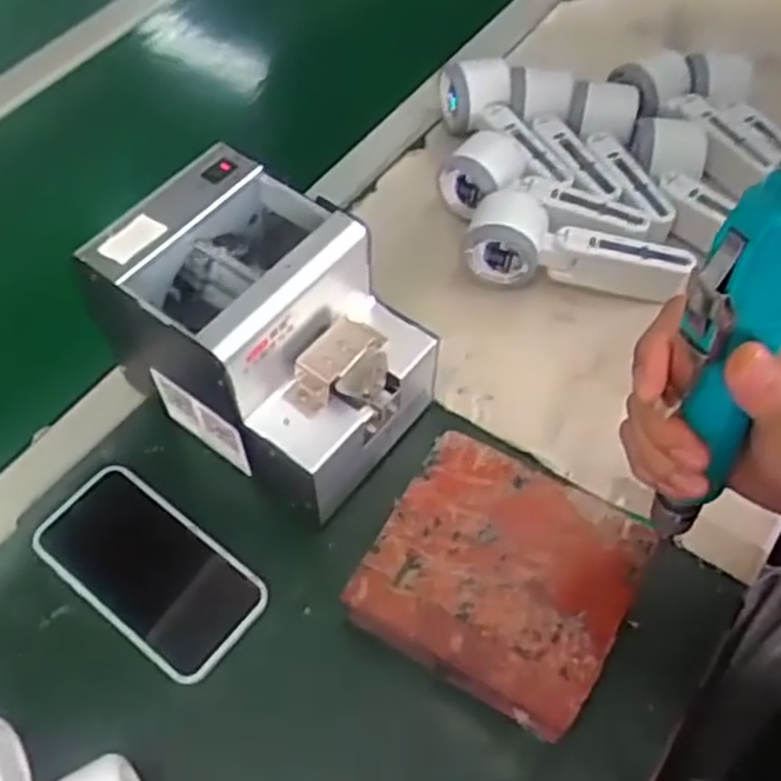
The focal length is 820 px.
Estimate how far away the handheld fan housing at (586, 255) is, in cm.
62.8
